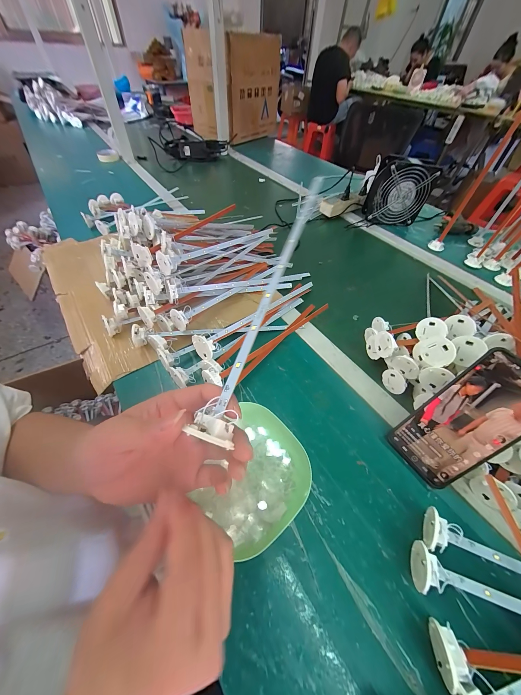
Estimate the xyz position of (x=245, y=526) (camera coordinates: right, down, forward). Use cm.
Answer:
(-1.6, 18.9, 25.3)

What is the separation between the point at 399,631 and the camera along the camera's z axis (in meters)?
0.218

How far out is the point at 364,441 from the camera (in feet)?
1.054

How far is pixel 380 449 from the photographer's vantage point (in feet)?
1.034

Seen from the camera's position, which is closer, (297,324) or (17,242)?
(297,324)

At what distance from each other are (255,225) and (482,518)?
2.277ft

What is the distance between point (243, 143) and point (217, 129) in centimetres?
14.7

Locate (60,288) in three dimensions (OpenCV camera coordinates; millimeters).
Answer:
(-421, -125, 503)

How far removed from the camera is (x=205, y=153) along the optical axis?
1.072m

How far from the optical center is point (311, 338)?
0.428 meters

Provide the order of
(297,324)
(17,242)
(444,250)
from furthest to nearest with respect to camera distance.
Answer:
1. (17,242)
2. (444,250)
3. (297,324)

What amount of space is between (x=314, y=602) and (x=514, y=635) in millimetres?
182

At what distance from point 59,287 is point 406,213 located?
930 mm

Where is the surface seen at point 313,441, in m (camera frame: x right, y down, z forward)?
(0.070, 0.125, 0.319)

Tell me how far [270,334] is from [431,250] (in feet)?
1.872

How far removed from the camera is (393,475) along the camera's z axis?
29.6cm

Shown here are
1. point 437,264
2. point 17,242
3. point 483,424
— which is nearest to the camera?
point 483,424

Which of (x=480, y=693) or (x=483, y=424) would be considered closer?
(x=480, y=693)

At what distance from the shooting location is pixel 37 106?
1476 millimetres

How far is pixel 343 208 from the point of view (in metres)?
0.765

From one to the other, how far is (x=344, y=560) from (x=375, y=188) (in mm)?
843

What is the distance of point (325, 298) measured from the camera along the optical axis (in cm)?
50.1

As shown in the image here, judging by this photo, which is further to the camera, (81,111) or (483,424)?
(81,111)
